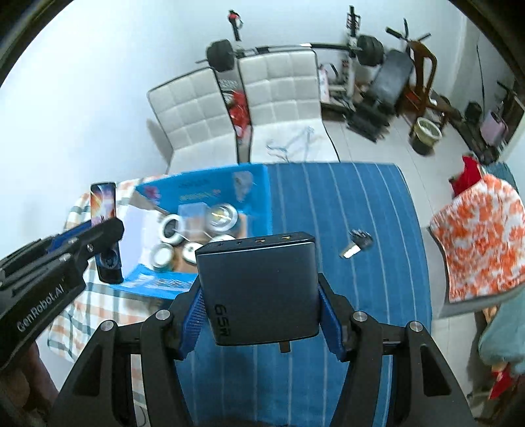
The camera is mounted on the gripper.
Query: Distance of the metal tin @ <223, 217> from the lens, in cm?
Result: About 40.0 cm.
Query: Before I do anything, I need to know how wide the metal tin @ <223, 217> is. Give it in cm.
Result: About 6.5 cm.
